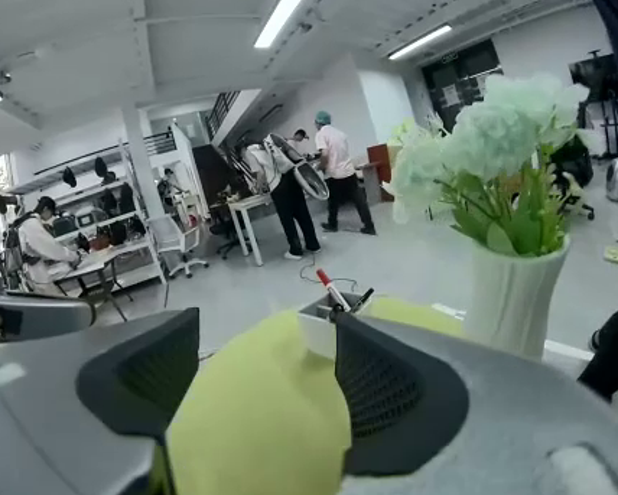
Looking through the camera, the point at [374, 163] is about 3.46 m away.
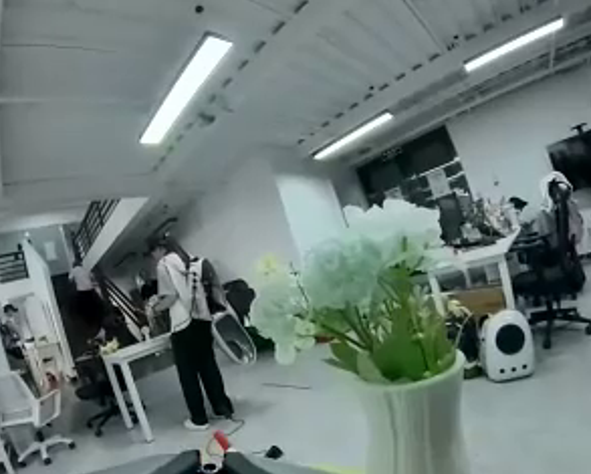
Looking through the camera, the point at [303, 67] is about 3.01 m away.
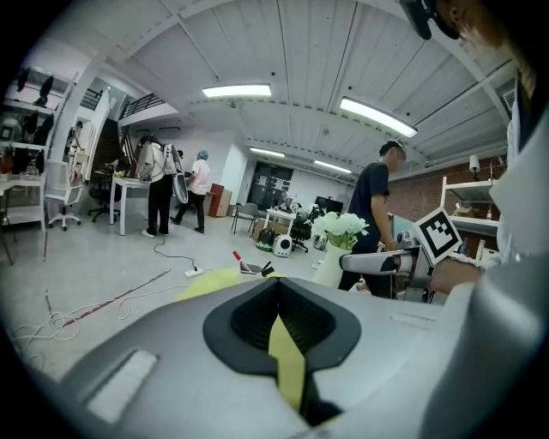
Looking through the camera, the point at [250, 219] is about 2.93 m away.
